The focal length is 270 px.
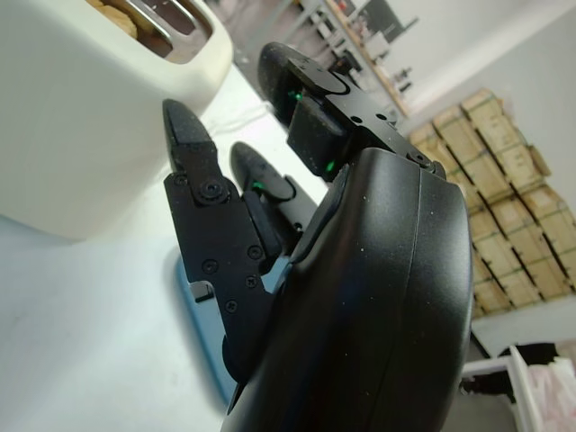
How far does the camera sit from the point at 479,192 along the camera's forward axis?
8.287 ft

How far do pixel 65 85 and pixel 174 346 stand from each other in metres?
0.185

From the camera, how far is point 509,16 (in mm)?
2110

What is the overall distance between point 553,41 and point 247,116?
292.4cm

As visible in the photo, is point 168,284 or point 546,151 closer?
point 168,284

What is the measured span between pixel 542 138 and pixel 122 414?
3.177 meters

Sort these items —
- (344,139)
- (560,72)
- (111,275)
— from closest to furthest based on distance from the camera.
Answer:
(344,139) → (111,275) → (560,72)

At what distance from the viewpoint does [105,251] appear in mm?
208

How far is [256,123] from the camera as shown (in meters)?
0.480

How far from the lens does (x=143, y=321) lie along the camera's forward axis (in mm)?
203

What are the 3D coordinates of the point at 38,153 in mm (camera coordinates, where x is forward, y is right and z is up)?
(135, -122, 30)

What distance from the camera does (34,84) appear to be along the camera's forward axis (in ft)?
0.359

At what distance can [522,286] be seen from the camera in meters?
2.622

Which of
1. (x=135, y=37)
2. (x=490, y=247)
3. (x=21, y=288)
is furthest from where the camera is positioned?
(x=490, y=247)

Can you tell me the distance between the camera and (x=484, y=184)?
248.1 centimetres

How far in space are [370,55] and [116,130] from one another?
10.020 feet

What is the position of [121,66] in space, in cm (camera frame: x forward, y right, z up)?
(10.6, -6.3, 5.8)

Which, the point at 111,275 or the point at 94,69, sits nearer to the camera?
the point at 94,69

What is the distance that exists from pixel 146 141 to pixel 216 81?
4.8 cm

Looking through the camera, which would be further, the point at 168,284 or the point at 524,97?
the point at 524,97

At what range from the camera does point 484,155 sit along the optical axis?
237.2cm

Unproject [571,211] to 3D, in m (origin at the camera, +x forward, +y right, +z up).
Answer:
(2.202, 2.432, 0.006)

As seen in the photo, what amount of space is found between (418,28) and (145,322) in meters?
3.161
